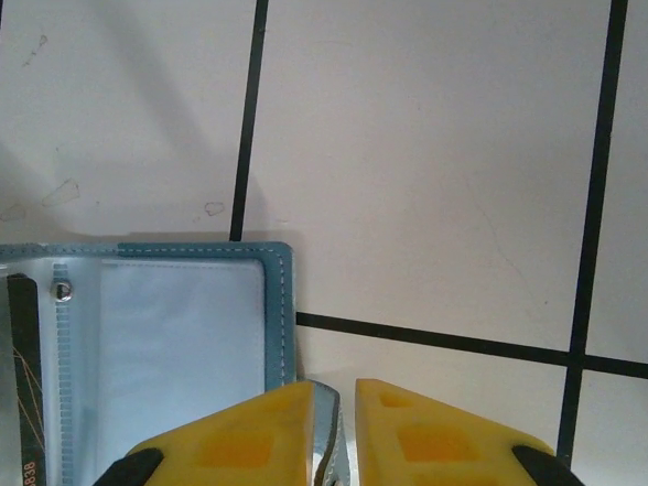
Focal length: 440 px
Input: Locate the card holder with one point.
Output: (182, 341)
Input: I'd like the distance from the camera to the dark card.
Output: In camera coordinates, the dark card has a depth of 12.9 centimetres.
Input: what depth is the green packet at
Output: I don't see any green packet in this image.
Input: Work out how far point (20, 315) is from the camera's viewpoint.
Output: In this image, the depth of point (20, 315) is roughly 13.1 centimetres.
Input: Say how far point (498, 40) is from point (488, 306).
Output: The Euclidean distance from point (498, 40) to point (488, 306) measures 7.4 centimetres.
